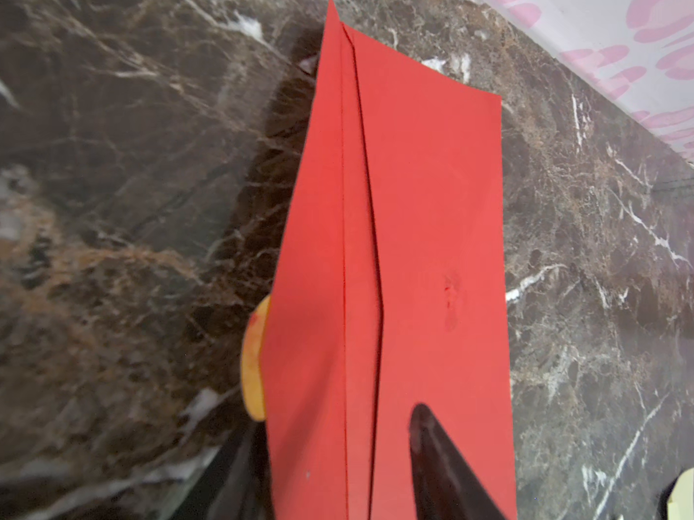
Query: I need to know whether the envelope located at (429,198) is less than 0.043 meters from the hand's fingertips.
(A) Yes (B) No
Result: B
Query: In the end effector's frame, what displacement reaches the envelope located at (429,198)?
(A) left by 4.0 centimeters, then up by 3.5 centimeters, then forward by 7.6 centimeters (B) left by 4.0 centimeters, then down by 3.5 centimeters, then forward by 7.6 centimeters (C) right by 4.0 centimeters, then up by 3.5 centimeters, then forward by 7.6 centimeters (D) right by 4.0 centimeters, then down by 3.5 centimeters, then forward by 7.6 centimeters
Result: C
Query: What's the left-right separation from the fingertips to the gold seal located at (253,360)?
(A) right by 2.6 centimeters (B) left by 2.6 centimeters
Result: B
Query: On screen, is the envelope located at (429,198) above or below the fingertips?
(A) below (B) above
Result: B
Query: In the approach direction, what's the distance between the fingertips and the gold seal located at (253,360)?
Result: 1.0 centimeters
